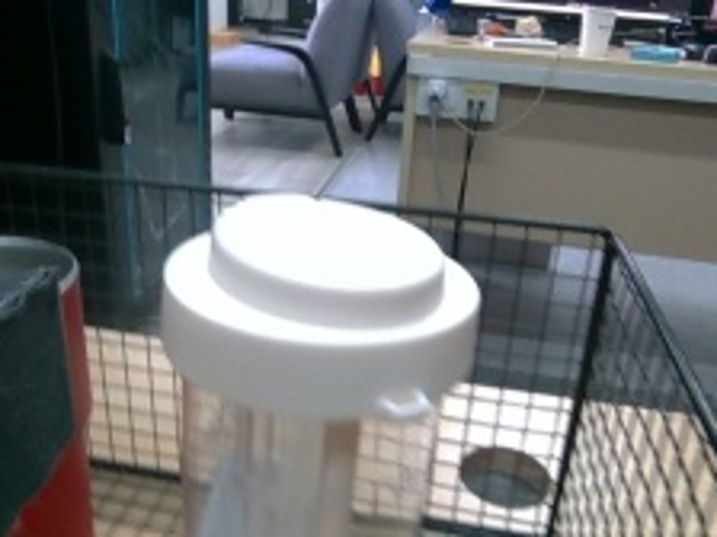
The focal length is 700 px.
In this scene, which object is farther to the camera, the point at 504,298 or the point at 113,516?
the point at 504,298

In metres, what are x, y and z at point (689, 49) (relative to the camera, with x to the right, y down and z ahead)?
(0.736, -0.488, 1.531)

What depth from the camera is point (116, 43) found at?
4.694 feet

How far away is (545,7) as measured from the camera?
1671mm

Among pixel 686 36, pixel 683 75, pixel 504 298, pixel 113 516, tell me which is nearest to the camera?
pixel 113 516

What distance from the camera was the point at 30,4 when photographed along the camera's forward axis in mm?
1230

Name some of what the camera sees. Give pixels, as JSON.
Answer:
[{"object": "upright bottle", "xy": [315, 391]}]

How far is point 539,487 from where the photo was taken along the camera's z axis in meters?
0.377

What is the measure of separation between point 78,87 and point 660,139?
1.182 meters

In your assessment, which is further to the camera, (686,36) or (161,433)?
(686,36)

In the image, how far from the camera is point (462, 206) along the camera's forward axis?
5.105 feet

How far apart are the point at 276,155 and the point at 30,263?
3049 millimetres

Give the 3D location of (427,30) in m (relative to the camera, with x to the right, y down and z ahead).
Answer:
(0.170, -0.590, 1.701)

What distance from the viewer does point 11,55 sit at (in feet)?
4.183

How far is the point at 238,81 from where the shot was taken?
130.79 inches

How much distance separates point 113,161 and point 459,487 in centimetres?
127.7

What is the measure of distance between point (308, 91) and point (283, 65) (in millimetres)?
171

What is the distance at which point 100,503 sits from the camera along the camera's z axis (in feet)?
1.133
